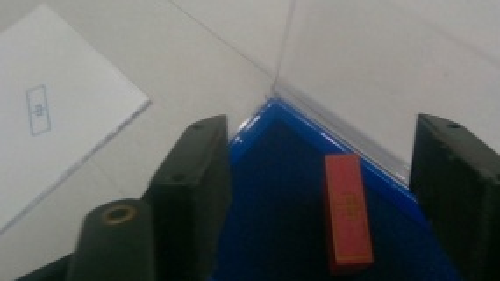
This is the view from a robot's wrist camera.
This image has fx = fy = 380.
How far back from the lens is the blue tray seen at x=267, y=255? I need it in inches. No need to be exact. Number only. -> 6
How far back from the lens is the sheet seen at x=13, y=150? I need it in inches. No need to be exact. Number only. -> 7
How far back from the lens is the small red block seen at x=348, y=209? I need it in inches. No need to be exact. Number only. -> 5
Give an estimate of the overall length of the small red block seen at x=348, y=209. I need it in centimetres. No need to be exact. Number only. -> 4
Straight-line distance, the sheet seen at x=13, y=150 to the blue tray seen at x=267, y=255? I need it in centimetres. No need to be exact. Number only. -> 14
